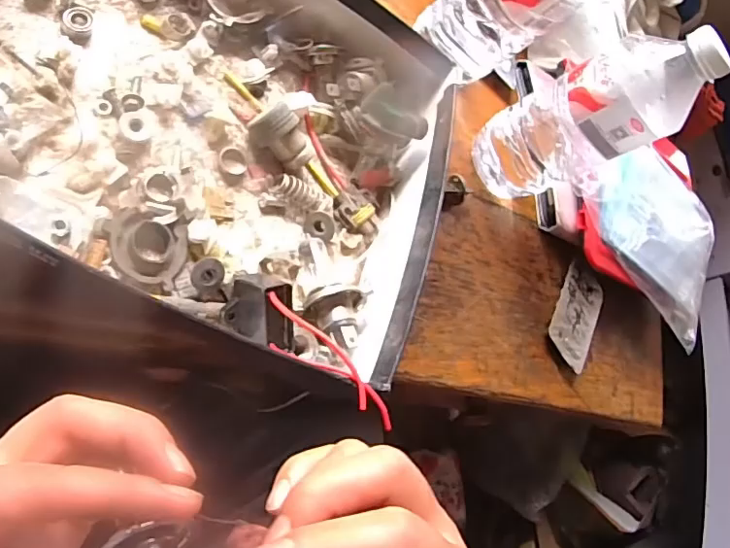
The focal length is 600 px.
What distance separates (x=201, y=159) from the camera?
0.33 m

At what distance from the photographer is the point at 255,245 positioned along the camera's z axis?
33.8 cm

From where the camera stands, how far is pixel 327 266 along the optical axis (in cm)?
34.6

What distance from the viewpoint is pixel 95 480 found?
0.485 ft

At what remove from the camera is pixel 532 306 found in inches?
19.14

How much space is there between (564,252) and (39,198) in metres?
0.44

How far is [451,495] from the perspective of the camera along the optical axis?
128.9 centimetres

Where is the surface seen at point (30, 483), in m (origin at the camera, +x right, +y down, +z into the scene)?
(-0.094, 0.061, 0.145)

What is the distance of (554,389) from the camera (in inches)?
19.02

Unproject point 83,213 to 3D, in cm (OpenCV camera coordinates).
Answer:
(-13.7, -3.2, 27.2)

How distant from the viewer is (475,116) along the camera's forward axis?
502mm

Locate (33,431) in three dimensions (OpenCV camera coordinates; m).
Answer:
(-0.107, 0.052, 0.170)

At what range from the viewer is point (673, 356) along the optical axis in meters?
1.30
